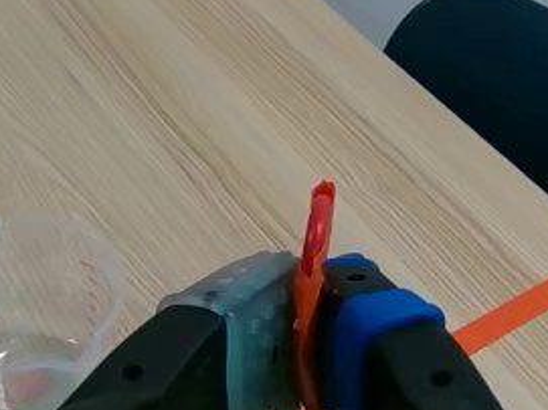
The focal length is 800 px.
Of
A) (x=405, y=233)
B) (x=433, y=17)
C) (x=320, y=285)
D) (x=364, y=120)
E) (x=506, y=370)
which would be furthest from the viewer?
(x=433, y=17)

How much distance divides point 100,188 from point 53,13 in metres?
0.213

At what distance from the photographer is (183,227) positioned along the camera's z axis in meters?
0.526

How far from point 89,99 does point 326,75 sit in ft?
0.619

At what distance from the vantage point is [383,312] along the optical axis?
10.3cm

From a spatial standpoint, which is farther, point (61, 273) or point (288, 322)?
point (61, 273)

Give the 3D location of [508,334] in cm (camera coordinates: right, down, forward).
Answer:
(14.8, 8.2, 48.4)

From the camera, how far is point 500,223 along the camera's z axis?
558mm

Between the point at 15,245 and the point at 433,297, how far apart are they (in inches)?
9.85

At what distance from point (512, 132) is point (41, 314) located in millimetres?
390

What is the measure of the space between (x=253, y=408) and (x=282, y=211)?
0.435 meters

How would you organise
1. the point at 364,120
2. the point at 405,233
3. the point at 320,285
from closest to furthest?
the point at 320,285, the point at 405,233, the point at 364,120

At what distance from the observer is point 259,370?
0.373ft

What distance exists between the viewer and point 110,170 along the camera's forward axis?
0.558 metres

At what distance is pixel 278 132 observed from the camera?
60.6 centimetres

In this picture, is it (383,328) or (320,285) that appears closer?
(383,328)

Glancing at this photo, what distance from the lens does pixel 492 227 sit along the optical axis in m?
0.555

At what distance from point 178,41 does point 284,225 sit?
0.727ft

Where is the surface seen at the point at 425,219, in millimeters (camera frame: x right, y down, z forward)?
(107, 10, 554)

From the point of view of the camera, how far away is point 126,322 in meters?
0.467

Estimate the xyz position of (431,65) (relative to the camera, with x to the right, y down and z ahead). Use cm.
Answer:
(13.7, -12.1, 68.7)

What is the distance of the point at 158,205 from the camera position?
53.8cm

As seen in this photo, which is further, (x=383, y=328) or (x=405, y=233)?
(x=405, y=233)
